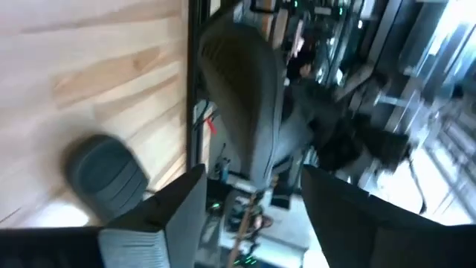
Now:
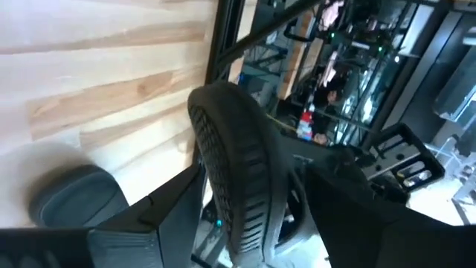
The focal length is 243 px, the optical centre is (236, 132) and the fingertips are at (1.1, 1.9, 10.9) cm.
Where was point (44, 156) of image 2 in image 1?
[69, 126]
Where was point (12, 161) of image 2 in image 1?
[45, 130]
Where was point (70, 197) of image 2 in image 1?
[96, 160]
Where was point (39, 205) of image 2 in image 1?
[73, 168]
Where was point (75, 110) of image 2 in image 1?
[86, 84]
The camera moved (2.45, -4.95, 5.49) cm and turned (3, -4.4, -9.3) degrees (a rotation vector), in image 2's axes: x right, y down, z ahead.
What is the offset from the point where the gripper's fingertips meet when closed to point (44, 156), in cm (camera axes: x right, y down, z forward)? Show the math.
Same point in image 1: (69, 126)
Lens distortion: small
Corrected for the turn = (69, 126) rotated by (-3, 4.4, 9.3) degrees = (97, 115)
Parallax in x = 97 − 44 = 53 px
Pixels from centre = 97 − 236 = -139 px
Depth = (focal length × move right − pixels from centre × move ahead) / parallax = (243 × 2.45 − (-139) × 5.49) / 53 = (595.35 − (-763.11)) / 53 = 1358.46 / 53 = 25.6 cm
Right of the camera ≈ -20.5 cm
Down from the camera ≈ 2.7 cm
Offset = (right, down, depth) − fingertips = (-20.5, 2.7, 25.6) − (1.1, 1.9, 10.9) = (-21.6, 0.8, 14.7) cm
Would the fingertips close on that exact spot? no
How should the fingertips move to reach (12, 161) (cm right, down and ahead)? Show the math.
Same point in image 1: (45, 130)
Lens distortion: small
Corrected for the turn = (45, 130) rotated by (-3, 4.4, 9.3) degrees = (75, 115)
Parallax in x = 75 − 12 = 63 px
Pixels from centre = 75 − 236 = -161 px
Depth = (focal length × move right − pixels from centre × move ahead) / parallax = (243 × 2.45 − (-161) × 5.49) / 63 = (595.35 − (-883.89)) / 63 = 1479.24 / 63 = 23.5 cm
Right of the camera ≈ -22.0 cm
Down from the camera ≈ 2.9 cm
Offset = (right, down, depth) − fingertips = (-22.0, 2.9, 23.5) − (1.1, 1.9, 10.9) = (-23.1, 1.0, 12.6) cm
Would the fingertips close on that exact spot? no
